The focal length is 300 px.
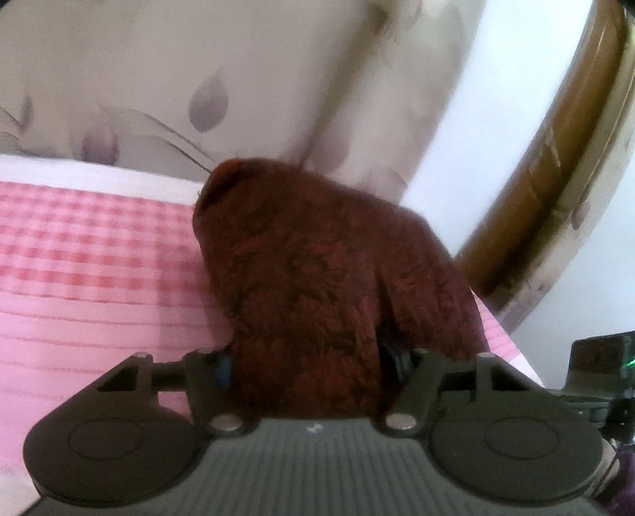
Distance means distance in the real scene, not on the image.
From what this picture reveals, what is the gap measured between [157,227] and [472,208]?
784mm

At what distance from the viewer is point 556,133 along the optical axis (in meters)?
0.685

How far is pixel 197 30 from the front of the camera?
258 millimetres

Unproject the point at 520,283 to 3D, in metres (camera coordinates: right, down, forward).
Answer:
(0.832, 0.078, 1.006)

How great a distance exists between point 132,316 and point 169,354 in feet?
0.137

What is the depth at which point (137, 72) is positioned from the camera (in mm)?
260

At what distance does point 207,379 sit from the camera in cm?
7.9

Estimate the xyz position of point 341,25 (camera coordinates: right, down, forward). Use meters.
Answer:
(0.036, -0.334, 0.315)

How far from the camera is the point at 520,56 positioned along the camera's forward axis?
0.443m

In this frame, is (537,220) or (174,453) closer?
(174,453)

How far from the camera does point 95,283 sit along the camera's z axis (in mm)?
185

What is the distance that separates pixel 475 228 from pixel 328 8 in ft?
2.493

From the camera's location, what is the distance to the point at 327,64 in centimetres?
35.6

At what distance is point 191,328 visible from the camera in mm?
206

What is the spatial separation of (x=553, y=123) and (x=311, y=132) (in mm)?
842

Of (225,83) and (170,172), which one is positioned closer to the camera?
(225,83)

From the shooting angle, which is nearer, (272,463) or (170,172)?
(272,463)
